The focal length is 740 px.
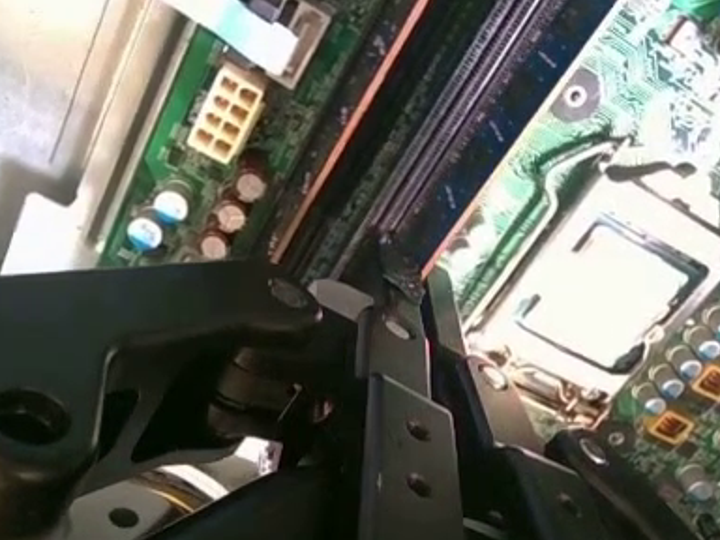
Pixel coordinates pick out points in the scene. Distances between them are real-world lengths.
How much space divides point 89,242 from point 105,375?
125mm

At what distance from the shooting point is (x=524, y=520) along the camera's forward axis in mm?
87

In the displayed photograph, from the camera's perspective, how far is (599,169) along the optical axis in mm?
178

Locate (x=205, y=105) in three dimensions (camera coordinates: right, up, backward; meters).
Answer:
(-0.033, 0.035, -0.160)

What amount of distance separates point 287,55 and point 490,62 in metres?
0.045

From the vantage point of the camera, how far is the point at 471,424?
0.373 feet

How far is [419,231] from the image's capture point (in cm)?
17.2

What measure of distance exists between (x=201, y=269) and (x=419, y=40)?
0.079 meters

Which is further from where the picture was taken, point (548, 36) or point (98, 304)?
point (548, 36)

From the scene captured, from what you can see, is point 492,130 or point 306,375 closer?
point 306,375

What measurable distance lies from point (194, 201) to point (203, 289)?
0.258 feet

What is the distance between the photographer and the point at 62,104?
18.8 cm

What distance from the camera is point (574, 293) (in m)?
0.192

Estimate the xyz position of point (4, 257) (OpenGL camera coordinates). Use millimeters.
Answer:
(-98, 3, -206)

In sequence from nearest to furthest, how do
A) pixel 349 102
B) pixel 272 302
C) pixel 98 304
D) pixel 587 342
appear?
1. pixel 98 304
2. pixel 272 302
3. pixel 349 102
4. pixel 587 342

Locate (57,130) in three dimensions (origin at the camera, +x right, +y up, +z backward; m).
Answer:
(-0.076, 0.035, -0.190)

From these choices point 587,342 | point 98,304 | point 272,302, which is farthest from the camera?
point 587,342

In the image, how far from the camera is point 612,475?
0.368 ft

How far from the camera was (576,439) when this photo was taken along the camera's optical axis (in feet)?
0.394

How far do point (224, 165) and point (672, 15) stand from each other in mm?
105

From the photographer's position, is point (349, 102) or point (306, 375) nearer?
point (306, 375)

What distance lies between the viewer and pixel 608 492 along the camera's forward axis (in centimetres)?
10.6

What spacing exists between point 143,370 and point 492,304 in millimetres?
121
